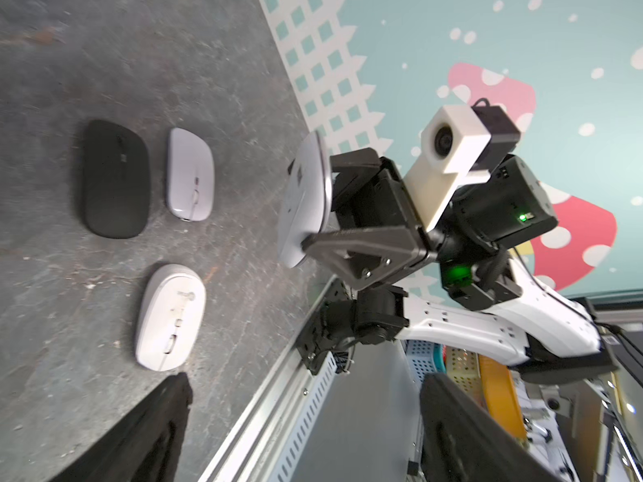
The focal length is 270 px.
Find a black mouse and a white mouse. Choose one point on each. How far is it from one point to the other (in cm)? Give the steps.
Black mouse: at (116, 165), depth ≈ 26.0 cm
White mouse: at (173, 301), depth ≈ 27.0 cm
Gap across the image ≈ 13.3 cm
Depth gap = 27.0 - 26.0 = 1.0 cm
Total distance = sqrt(gap across the image^2 + depth gap^2) = sqrt(13.3^2 + 1.0^2) = 13.3 cm
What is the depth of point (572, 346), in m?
0.366
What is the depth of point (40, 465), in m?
0.197
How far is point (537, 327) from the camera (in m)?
0.355
